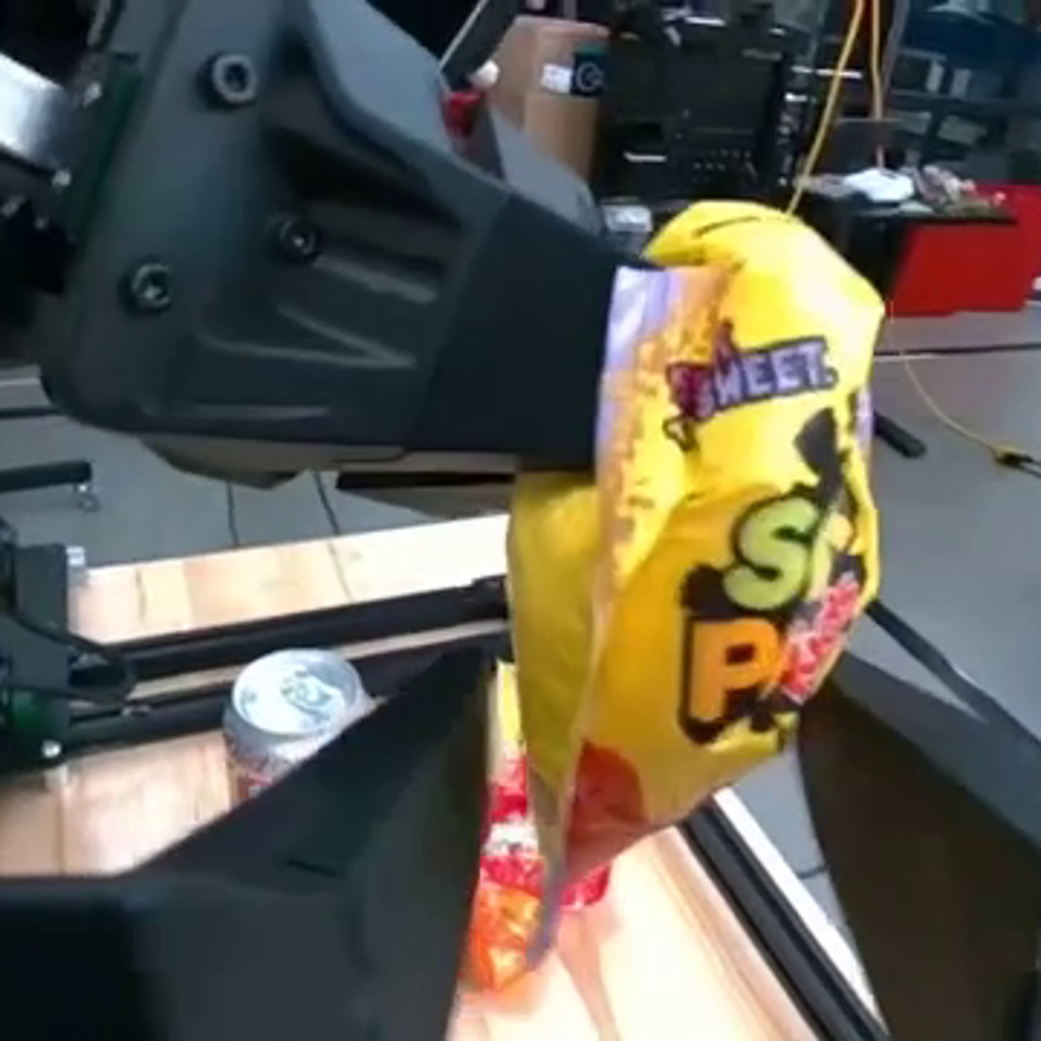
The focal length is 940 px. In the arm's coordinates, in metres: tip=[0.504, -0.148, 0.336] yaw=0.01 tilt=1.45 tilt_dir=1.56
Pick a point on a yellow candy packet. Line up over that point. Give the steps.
Yellow candy packet: pixel (738, 495)
Spot straight below the gripper: (657, 679)
Error right in the image: about 0.001 m
Error up in the image: about -0.014 m, after correcting for the viewing angle (in raw pixels, the point is above the landing spot)
Image right, in the arm's axes = (cos(yaw), sin(yaw)) = (cos(0.01), sin(0.01)) = (1.000, 0.010)
Image up, in the arm's axes = (-sin(yaw), cos(yaw)) = (-0.010, 1.000)
Move = error right * image right + error up * image up = 0.001 * (1.000, 0.010) + (-0.014) * (-0.010, 1.000) = (0.001, -0.014) m
New position = tip + move = (0.504, -0.148) + (0.001, -0.014) = (0.505, -0.162) m
Distance to move = sqrt(0.001^2 + (-0.014)^2) = 0.014 m
Lined up to begin with (within 0.02 m)? 0.014 < 0.02, so yes
